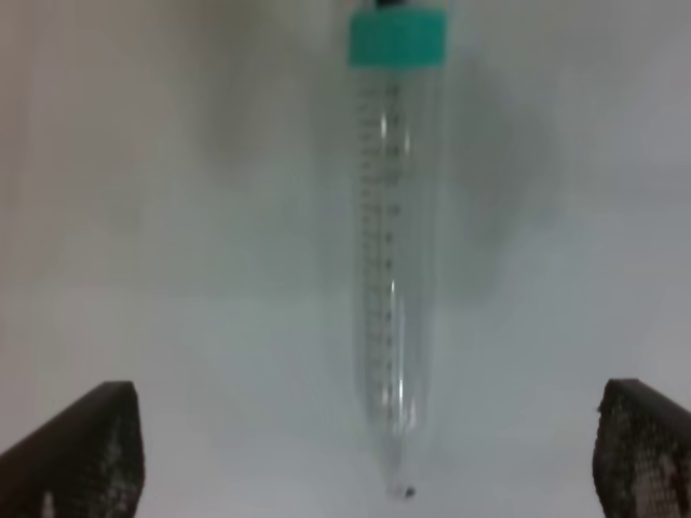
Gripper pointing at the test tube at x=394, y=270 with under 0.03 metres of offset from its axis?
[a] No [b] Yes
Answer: b
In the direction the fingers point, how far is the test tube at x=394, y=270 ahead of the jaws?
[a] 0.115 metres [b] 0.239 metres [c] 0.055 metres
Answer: c
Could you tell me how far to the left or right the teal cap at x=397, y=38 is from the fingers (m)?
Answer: Right: 0.011 metres
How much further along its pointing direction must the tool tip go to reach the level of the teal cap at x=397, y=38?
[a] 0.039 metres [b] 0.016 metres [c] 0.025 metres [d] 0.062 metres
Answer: d
